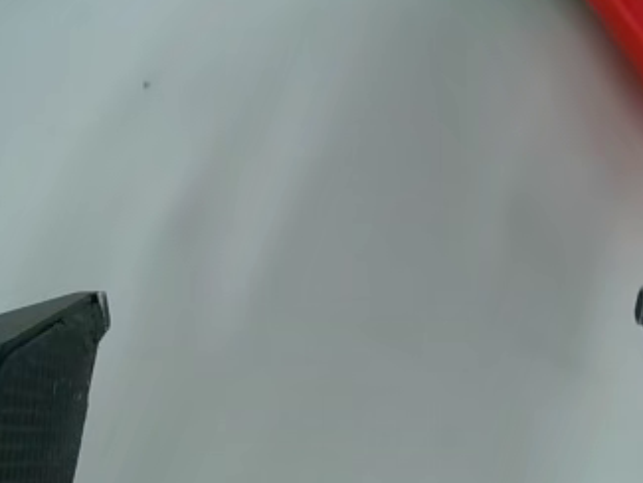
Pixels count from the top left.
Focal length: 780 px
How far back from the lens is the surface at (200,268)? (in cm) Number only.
19.3

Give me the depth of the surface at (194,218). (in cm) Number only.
20.0

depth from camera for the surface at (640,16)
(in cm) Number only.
20.5

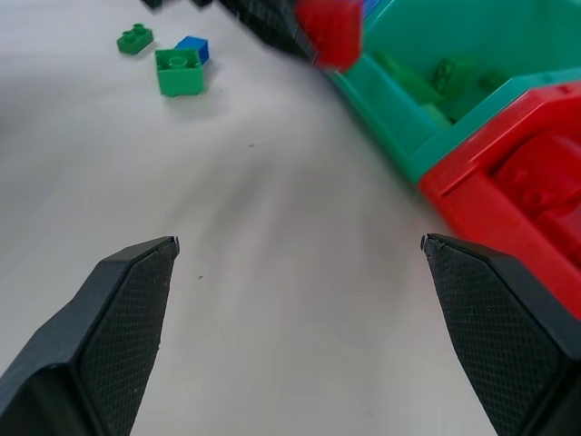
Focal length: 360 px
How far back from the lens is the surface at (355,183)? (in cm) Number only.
22.9

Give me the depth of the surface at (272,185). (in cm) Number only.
22.1

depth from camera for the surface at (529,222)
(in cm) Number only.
15.7

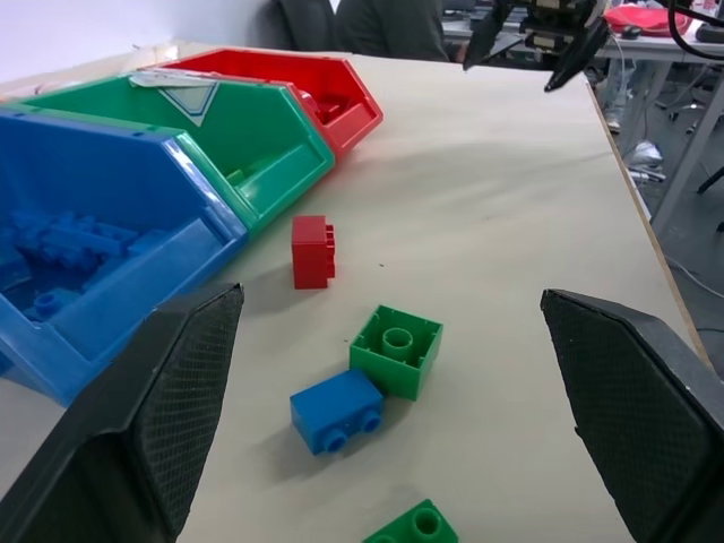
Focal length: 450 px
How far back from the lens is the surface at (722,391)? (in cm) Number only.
6.0

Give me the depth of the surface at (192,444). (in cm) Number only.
7.2

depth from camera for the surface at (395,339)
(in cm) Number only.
19.4

